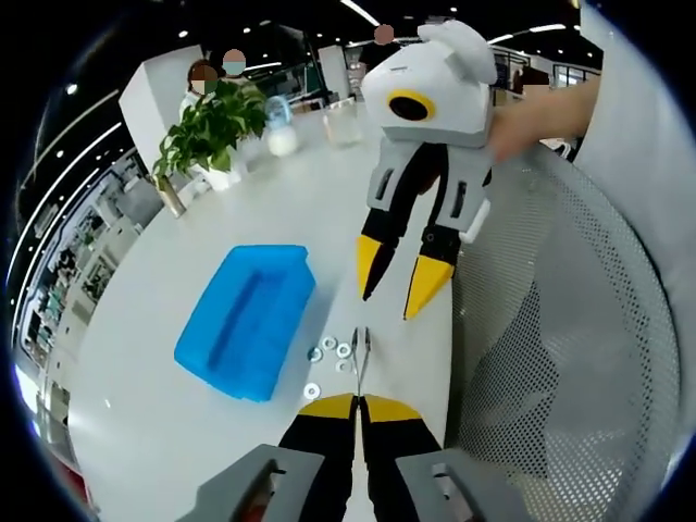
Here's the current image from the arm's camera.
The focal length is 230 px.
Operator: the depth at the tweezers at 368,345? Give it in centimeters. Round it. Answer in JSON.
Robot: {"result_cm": 22}
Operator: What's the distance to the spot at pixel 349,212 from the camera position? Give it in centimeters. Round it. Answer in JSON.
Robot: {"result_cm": 36}
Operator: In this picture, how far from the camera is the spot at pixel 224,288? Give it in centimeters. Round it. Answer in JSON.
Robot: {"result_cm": 26}
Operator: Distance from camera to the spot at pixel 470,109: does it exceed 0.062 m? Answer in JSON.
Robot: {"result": true}
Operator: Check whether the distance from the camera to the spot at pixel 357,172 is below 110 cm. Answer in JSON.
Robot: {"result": true}
